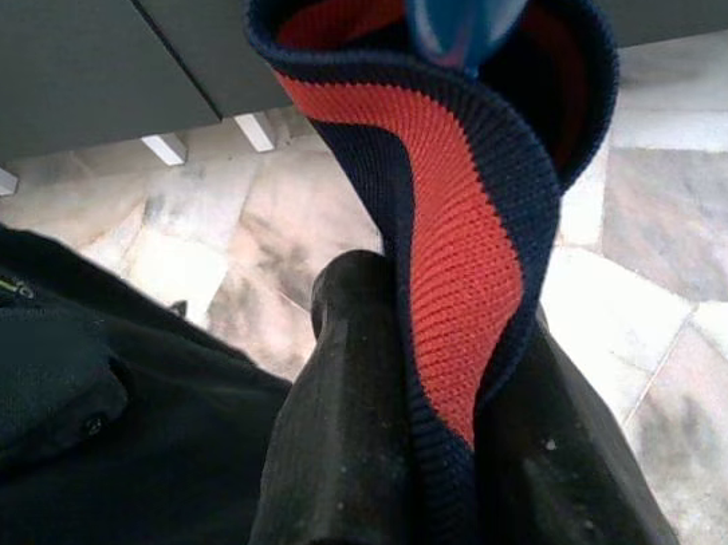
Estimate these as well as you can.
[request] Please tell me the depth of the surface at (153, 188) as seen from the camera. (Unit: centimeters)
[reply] approx. 109.8 cm
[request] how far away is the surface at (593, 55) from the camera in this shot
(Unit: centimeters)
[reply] approx. 6.0 cm
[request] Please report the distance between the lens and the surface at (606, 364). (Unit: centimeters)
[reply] approx. 77.1 cm
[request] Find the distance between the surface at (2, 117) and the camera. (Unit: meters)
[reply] approx. 0.831 m
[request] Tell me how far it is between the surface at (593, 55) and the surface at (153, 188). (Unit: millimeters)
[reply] approx. 1139 mm
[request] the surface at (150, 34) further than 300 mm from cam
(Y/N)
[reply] Y
